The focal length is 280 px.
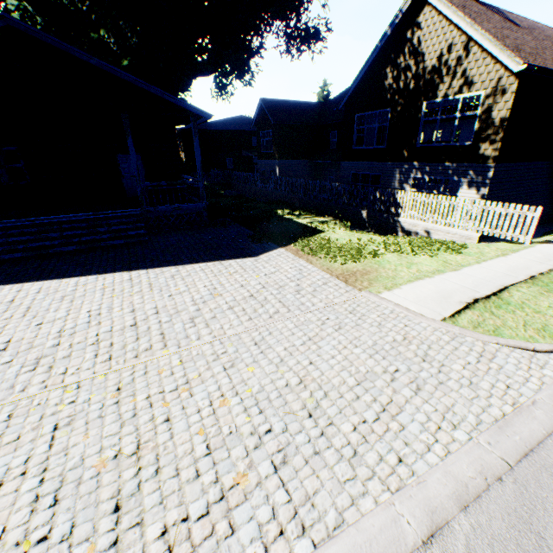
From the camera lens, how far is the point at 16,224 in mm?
9547

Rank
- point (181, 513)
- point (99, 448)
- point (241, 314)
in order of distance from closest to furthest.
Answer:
point (181, 513) < point (99, 448) < point (241, 314)

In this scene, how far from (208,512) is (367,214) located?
15422 mm

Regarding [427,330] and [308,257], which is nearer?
[427,330]

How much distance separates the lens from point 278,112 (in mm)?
27422

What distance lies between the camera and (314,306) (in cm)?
600

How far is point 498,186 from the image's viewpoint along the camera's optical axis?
41.7 feet

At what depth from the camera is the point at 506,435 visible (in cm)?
317

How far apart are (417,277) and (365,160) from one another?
13.7 meters

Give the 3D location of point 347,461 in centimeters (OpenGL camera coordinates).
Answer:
(75, -196, -293)

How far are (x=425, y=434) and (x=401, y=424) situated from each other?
10.2 inches

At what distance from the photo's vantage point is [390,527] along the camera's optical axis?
241 centimetres

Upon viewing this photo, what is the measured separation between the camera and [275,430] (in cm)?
323

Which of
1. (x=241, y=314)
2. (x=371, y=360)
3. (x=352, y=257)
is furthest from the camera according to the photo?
(x=352, y=257)

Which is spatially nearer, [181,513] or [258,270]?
[181,513]

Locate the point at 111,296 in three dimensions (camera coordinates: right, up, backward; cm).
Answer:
(-391, -48, -657)

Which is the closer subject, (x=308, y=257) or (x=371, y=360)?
(x=371, y=360)

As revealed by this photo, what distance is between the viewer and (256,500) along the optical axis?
260cm

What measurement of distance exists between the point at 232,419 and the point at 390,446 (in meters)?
1.83

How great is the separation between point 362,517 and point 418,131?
673 inches

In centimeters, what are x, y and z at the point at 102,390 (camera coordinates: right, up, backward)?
(-245, -161, -390)

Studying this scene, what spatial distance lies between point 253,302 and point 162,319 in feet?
6.31

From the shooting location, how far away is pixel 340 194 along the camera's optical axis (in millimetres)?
17453
